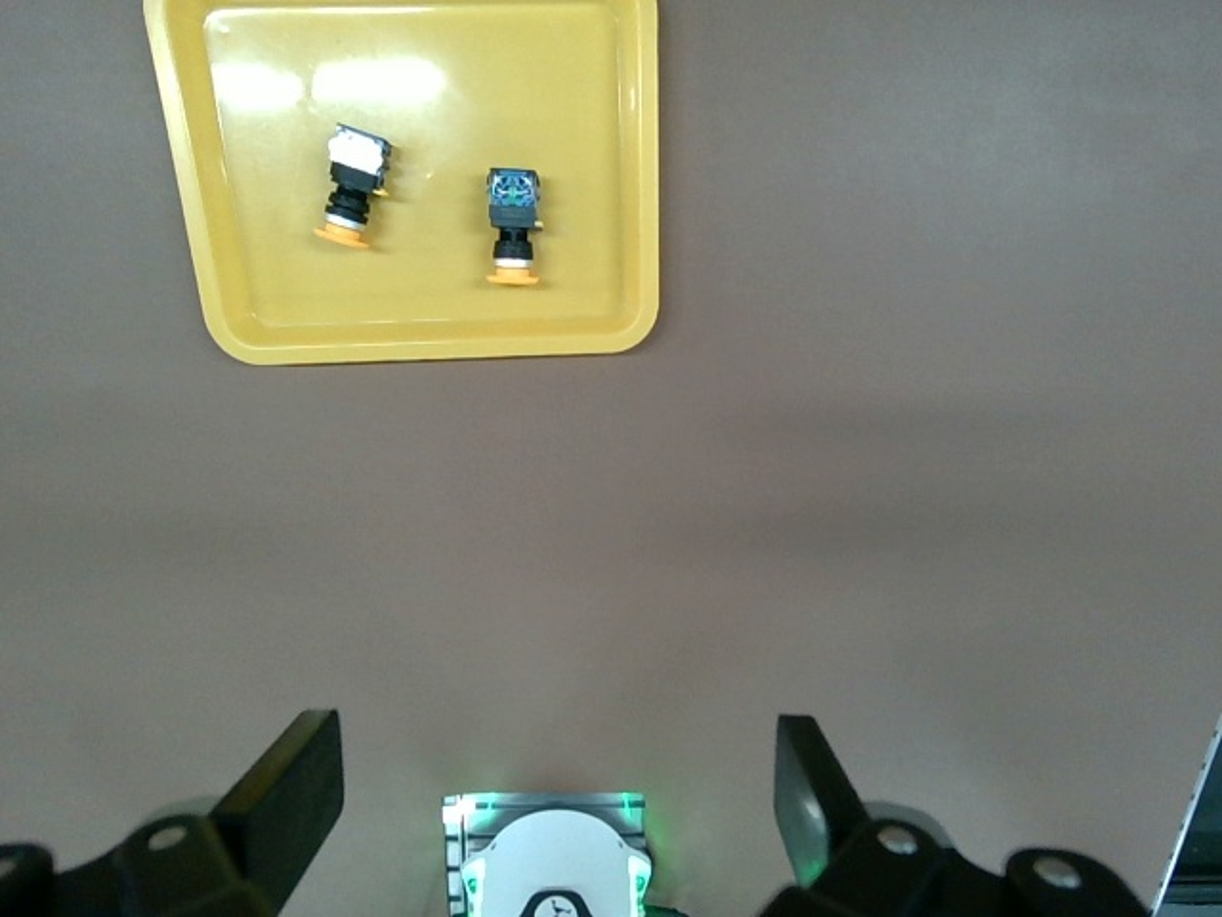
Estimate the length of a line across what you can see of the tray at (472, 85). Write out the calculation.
True size ≈ 33.3 cm
Edge pixels: (178, 182), (655, 182)
Size in the image = 655 - 178 = 477 px
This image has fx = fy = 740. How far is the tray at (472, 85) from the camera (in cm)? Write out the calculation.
Distance = focal length · true size / size in the image = 740 · 33.3 / 477 = 51.7 cm
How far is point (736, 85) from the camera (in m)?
0.53
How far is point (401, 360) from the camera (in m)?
0.58
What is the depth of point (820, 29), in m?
0.52
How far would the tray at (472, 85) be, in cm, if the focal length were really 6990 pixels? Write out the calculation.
Distance = focal length · true size / size in the image = 6990 · 33.3 / 477 = 488.0 cm
